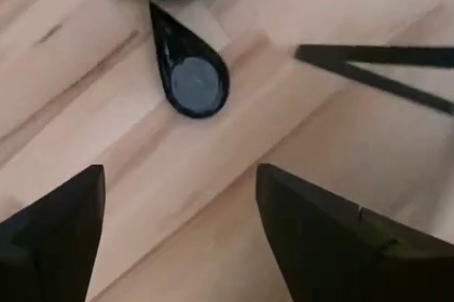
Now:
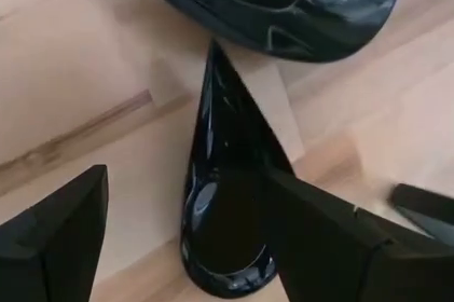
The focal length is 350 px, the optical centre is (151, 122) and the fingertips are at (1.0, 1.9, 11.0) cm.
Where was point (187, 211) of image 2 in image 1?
[165, 84]
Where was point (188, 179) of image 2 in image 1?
[160, 69]
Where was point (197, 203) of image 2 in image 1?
[173, 76]
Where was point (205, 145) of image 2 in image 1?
[164, 50]
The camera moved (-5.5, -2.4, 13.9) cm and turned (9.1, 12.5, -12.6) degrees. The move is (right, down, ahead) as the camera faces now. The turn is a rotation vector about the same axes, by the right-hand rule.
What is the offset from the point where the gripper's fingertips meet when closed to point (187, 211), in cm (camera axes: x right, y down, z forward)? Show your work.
Match in image 1: (165, 84)
Lens distortion: small
Without the rotation = (165, 84) rotated by (-9.1, -12.5, 12.6) degrees = (90, 135)
Shift in x = 90 - 187 = -97 px
Pixels from centre = 90 - 151 = -61 px
Depth = (focal length * move right - pixels from centre * move ahead) / shift = (350 * (-5.5) - (-61) * 13.9) / (-97) = (-1925 - (-847.9)) / (-97) = -1077.1 / (-97) = 11.1 cm
Right of the camera = (x - centre x) * depth / focal length = (187 - 151) * 11.1 / 350 = 1.1 cm
Down from the camera = (y - centre y) * depth / focal length = (211 - 122) * 11.1 / 350 = 2.8 cm
Offset = (right, down, depth) - fingertips = (1.1, 2.8, 11.1) - (1.0, 1.9, 11.0) = (0.1, 0.9, 0.1) cm
Between the fingers? yes
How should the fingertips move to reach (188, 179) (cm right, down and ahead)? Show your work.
Match in image 1: (160, 69)
Lens distortion: small
Without the rotation = (160, 69) rotated by (-9.1, -12.5, 12.6) degrees = (89, 119)
Shift in x = 89 - 188 = -99 px
Pixels from centre = 89 - 151 = -62 px
Depth = (focal length * move right - pixels from centre * move ahead) / shift = (350 * (-5.5) - (-62) * 13.9) / (-99) = (-1925 - (-861.8)) / (-99) = -1063.2 / (-99) = 10.7 cm
Right of the camera = (x - centre x) * depth / focal length = (188 - 151) * 10.7 / 350 = 1.1 cm
Down from the camera = (y - centre y) * depth / focal length = (179 - 122) * 10.7 / 350 = 1.7 cm
Offset = (right, down, depth) - fingertips = (1.1, 1.7, 10.7) - (1.0, 1.9, 11.0) = (0.1, -0.2, -0.3) cm
Between the fingers? yes
